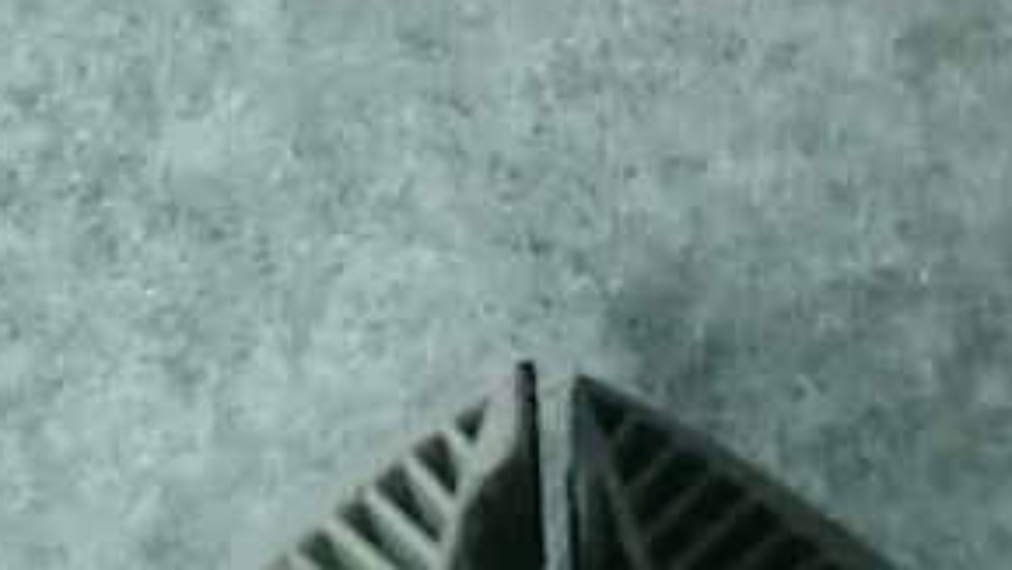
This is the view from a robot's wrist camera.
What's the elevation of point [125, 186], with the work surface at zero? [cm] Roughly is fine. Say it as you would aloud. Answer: zero centimetres
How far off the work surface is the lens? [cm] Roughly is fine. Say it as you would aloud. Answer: fifteen centimetres
